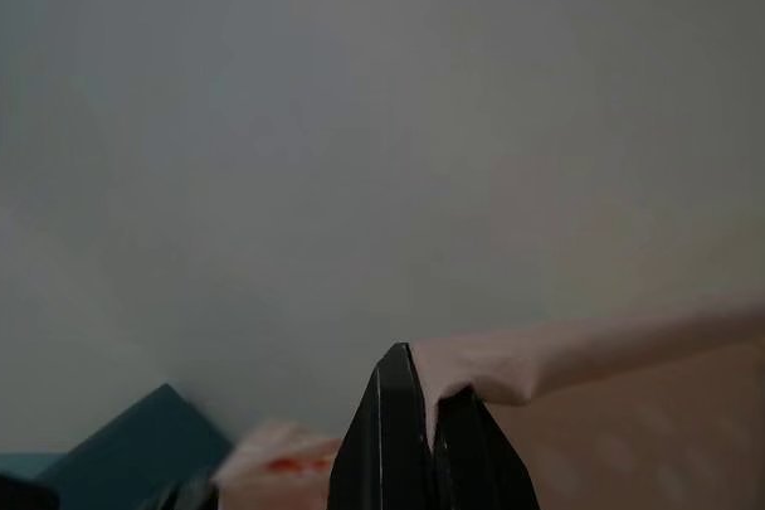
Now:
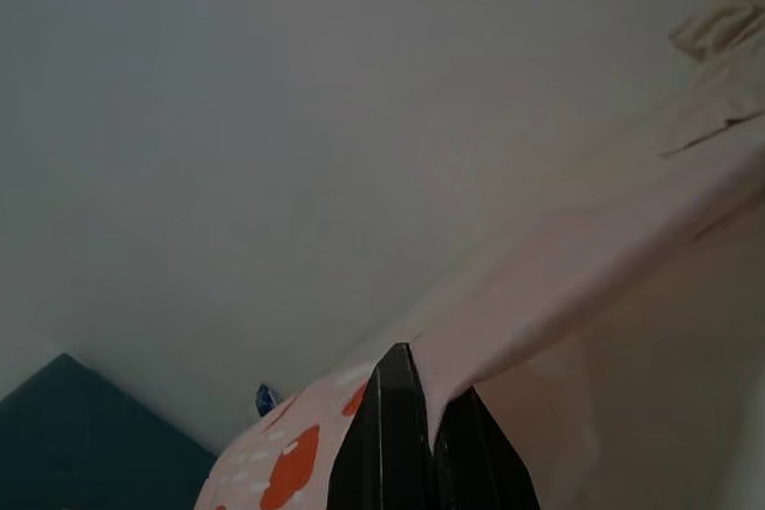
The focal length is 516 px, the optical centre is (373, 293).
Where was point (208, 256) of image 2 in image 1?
[309, 308]
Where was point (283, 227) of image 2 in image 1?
[386, 287]
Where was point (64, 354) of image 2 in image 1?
[166, 384]
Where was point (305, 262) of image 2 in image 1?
[405, 325]
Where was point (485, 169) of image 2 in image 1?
[613, 246]
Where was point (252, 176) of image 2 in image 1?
[360, 235]
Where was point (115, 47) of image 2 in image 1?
[245, 105]
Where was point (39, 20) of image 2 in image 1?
[184, 81]
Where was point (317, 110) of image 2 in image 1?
[433, 173]
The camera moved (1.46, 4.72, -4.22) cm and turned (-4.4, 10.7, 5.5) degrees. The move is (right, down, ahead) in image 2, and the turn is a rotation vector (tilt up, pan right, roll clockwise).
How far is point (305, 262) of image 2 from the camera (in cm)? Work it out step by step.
Match in image 1: (405, 325)
Lens distortion: small
With the camera's turn undone = (405, 325) rotated by (4.4, -10.7, -5.5) degrees = (309, 287)
Shift in y = 287 − 262 = 25 px
Pixels from centre = 287 − 293 = -6 px
Depth = (focal length × move down − pixels from centre × move ahead) ÷ shift = (516 × 4.72 − (-6) × (-4.22)) ÷ 25 = (2435.52 − 25.32) ÷ 25 = 2410.2 ÷ 25 = 96.4 cm
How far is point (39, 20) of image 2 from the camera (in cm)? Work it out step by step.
Match in image 1: (184, 81)
Lens distortion: small
With the camera's turn undone = (184, 81) rotated by (4.4, -10.7, -5.5) degrees = (30, 36)
Shift in y = 36 − 20 = 16 px
Pixels from centre = 36 − 293 = -257 px
Depth = (focal length × move down − pixels from centre × move ahead) ÷ shift = (516 × 4.72 − (-257) × (-4.22)) ÷ 16 = (2435.52 − 1084.54) ÷ 16 = 1350.98 ÷ 16 = 84.4 cm
